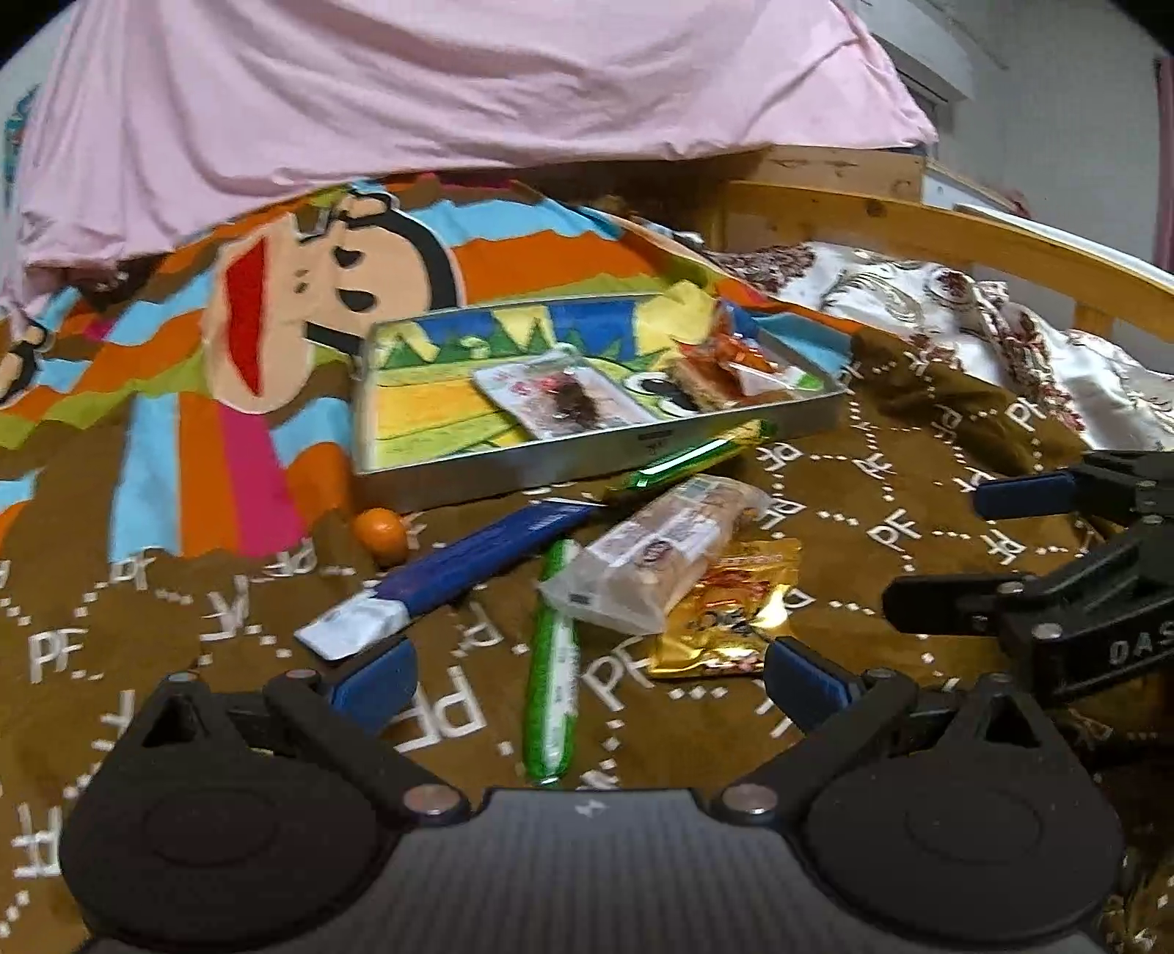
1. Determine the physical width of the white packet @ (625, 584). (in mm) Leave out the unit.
42
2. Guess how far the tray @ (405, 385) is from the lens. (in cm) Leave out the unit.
42.8
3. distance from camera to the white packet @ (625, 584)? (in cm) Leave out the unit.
20.1
